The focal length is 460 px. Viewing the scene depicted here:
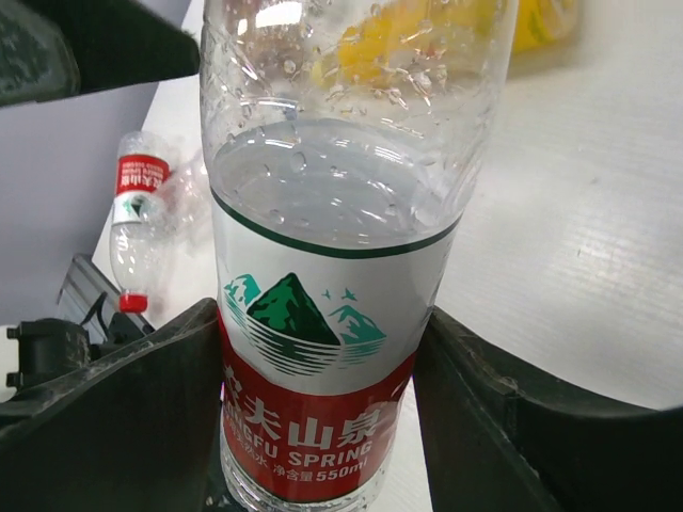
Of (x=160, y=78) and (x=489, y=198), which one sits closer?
(x=160, y=78)

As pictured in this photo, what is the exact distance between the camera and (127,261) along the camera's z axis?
547 millimetres

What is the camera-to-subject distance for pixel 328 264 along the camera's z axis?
0.082m

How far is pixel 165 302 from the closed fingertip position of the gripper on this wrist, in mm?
457

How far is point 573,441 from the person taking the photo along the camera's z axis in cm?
5.5

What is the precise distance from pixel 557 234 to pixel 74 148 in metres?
0.655

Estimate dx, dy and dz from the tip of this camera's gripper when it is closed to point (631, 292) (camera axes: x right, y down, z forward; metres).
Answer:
(0.176, 0.004, 0.122)

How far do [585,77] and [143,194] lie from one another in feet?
1.532

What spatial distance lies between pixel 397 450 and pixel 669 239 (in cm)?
22.4

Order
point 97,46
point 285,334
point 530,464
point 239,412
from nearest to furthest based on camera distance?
point 530,464, point 285,334, point 239,412, point 97,46

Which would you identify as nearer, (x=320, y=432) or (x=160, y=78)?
(x=320, y=432)

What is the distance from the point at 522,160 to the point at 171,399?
297 millimetres

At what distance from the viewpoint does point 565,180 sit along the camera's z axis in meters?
0.305

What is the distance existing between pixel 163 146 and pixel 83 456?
0.594 meters

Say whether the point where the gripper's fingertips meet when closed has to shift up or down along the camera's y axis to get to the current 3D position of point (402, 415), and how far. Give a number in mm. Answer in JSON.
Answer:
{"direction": "down", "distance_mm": 101}

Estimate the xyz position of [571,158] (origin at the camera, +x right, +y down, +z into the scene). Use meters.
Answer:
(0.150, -0.064, 0.305)

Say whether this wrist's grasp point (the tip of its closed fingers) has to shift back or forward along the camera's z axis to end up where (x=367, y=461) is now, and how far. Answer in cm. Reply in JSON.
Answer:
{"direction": "back", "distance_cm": 2.8}

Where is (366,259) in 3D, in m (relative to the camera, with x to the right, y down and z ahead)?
(0.004, 0.001, 0.082)

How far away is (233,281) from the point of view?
0.094 meters

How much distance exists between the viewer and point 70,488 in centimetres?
6.1

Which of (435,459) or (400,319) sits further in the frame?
(435,459)

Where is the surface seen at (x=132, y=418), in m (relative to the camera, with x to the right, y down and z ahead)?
(-0.036, 0.028, 0.077)

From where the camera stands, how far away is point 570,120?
1.018ft

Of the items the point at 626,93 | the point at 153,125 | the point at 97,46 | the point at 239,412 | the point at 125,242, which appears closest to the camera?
the point at 239,412

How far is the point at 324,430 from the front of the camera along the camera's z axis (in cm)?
10.6

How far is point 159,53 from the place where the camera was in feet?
0.583

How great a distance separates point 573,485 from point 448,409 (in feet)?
0.168
